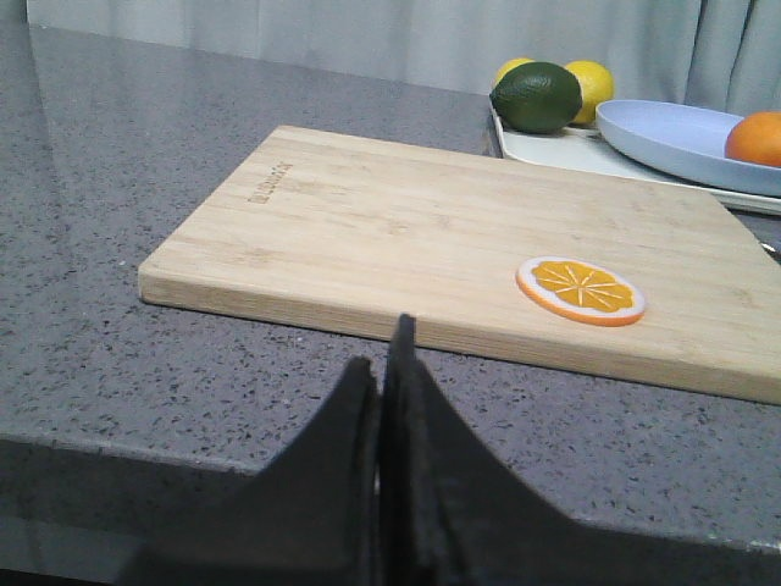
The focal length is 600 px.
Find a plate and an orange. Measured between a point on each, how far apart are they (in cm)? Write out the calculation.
Plate: pixel (663, 128), depth ≈ 64.5 cm
Orange: pixel (583, 292), depth ≈ 27.5 cm
Offset in the image plane ≈ 25.7 cm
Depth offset = 64.5 − 27.5 = 37.0 cm
Straight-line distance = √(offset in the image plane² + depth offset²) = √(25.7² + 37.0²) = 45.0 cm
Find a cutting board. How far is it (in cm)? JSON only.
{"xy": [334, 232], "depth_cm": 30.8}
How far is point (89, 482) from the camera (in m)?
0.19
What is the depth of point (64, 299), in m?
0.25
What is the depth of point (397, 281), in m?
0.27
